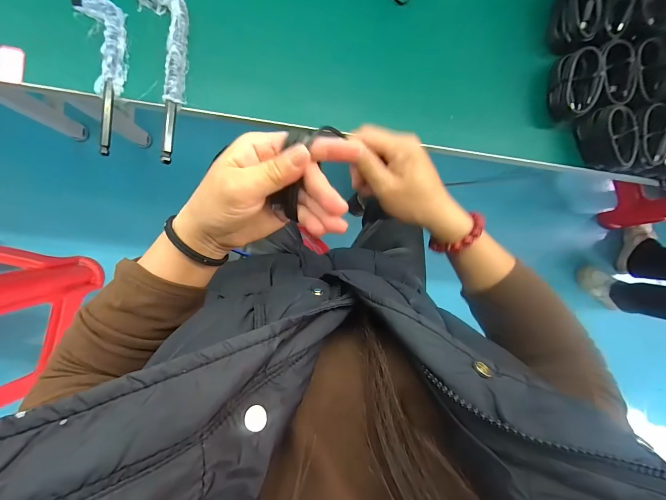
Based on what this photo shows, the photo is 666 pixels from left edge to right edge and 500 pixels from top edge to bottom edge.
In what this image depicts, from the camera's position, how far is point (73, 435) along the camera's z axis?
103mm

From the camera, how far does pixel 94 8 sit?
0.315 m

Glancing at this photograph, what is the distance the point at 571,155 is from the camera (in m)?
0.401

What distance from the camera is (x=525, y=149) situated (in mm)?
433

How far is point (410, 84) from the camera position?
20.10 inches

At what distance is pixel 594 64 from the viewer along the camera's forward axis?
34.4cm

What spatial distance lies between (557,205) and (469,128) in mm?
857

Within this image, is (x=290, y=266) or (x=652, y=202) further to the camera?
(x=652, y=202)

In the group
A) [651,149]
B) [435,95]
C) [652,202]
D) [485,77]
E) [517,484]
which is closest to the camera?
[517,484]

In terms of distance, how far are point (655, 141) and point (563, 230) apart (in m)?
0.859

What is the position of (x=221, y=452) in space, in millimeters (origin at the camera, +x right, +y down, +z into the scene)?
(-45, 82, 126)

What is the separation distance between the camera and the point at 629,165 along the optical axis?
1.183ft

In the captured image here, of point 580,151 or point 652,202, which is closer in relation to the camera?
point 580,151

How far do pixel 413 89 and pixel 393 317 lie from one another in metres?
0.449

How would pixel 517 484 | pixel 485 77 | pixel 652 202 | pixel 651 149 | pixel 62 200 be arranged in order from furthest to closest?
pixel 62 200 > pixel 652 202 > pixel 485 77 > pixel 651 149 > pixel 517 484

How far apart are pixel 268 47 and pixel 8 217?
185.7cm

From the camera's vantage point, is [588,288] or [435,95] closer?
[435,95]

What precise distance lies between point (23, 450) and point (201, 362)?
0.055 metres

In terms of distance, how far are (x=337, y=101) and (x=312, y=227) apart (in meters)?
0.394

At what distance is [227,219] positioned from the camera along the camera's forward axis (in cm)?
22.6

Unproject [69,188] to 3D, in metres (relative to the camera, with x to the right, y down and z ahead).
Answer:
(-1.384, -0.322, 1.630)

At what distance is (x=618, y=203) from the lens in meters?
1.060

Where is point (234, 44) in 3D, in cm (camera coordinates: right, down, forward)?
(-15.2, -31.5, 47.5)
